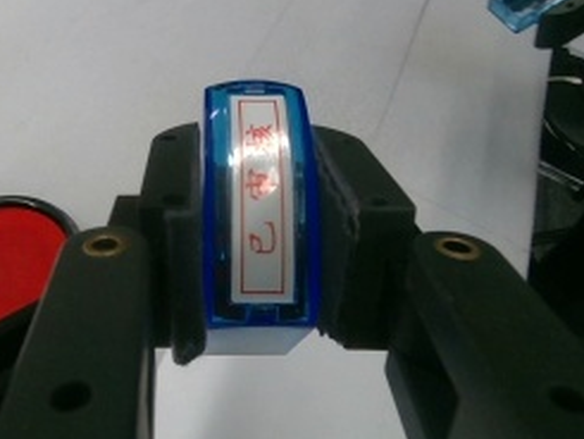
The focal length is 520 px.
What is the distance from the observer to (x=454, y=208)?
322 millimetres

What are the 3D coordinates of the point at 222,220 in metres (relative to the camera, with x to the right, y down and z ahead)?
(-0.013, 0.000, 0.092)

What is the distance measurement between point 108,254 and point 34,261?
0.536 ft

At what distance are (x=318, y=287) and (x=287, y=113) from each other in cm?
3.3

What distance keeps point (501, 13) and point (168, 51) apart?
0.18m

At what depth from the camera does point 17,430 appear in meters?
0.04

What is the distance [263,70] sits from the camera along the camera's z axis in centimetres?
33.3

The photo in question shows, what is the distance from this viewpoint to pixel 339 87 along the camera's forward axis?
34.7cm

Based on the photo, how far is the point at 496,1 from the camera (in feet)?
0.87

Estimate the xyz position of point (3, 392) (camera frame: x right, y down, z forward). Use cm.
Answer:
(-3.6, 2.2, 6.0)

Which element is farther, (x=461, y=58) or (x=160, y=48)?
(x=461, y=58)

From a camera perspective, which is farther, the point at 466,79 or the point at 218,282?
the point at 466,79

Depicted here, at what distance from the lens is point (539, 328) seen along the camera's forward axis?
65 mm

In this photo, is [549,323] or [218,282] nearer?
[549,323]

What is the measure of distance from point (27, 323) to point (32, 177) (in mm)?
198

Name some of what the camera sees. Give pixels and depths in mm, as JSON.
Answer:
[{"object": "stamp", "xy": [261, 220], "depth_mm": 93}]

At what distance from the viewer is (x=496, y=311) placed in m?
0.07

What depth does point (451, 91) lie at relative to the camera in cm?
37.9
